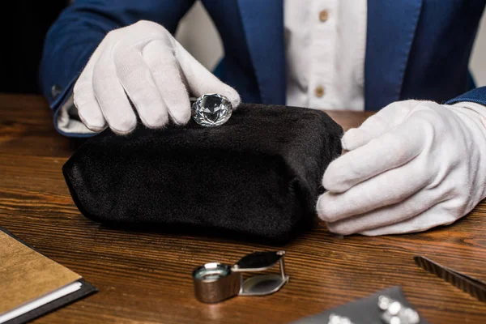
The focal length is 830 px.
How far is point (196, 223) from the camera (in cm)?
62.6
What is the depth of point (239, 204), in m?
0.612
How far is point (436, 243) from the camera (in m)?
0.614
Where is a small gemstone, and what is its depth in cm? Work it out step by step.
Location: (211, 110)
Edge pixels: (192, 112), (232, 107)
Apparent span = sqrt((232 - 192)^2 + (112 - 107)^2) = 40 px
True span ≈ 3.2 cm
Distance = focal length * true span / apparent span = 830 * 3.2 / 40 = 66.4 cm
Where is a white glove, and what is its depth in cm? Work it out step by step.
Location: (142, 81)
Edge pixels: (74, 89), (231, 87)
Apparent span = sqrt((231 - 74)^2 + (89 - 87)^2) = 157 px
True span ≈ 13.3 cm
Distance = focal length * true span / apparent span = 830 * 13.3 / 157 = 70.3 cm
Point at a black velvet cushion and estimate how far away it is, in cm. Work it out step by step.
Location: (211, 174)
Edge pixels: (70, 186), (339, 152)
Apparent span = sqrt((339 - 70)^2 + (186 - 152)^2) = 271 px
True span ≈ 20.5 cm
Distance = focal length * true span / apparent span = 830 * 20.5 / 271 = 62.8 cm
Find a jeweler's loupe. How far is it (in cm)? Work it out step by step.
Location: (233, 280)
Edge pixels: (194, 287), (284, 268)
Apparent span = sqrt((284 - 194)^2 + (287 - 268)^2) = 92 px
True span ≈ 6.2 cm
Distance = focal length * true span / apparent span = 830 * 6.2 / 92 = 55.9 cm
